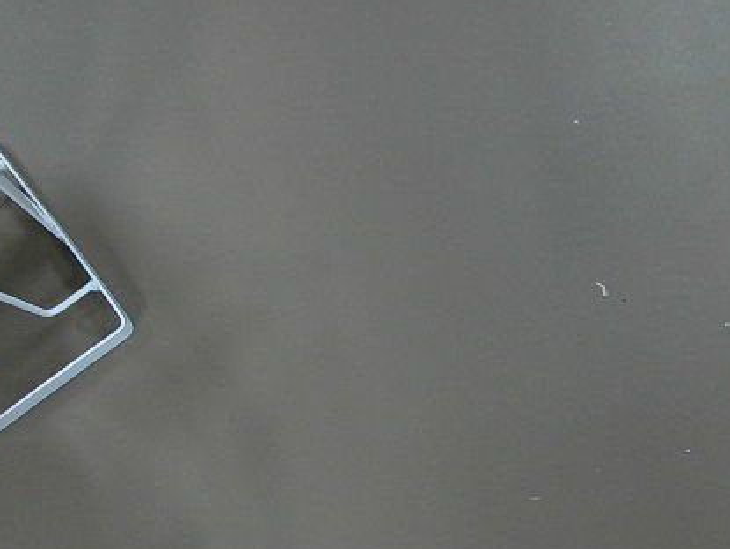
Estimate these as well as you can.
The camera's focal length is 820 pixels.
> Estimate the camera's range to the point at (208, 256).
Roughly 39.8 cm from the viewpoint.
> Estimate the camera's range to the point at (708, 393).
Roughly 38.1 cm from the viewpoint.
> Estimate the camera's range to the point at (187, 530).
Roughly 36.4 cm from the viewpoint.
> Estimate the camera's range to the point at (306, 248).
Roughly 40.0 cm from the viewpoint.
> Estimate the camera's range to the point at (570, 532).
Roughly 36.4 cm from the viewpoint.
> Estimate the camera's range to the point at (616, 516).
Roughly 36.6 cm from the viewpoint.
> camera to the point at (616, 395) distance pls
38.1 cm, roughly.
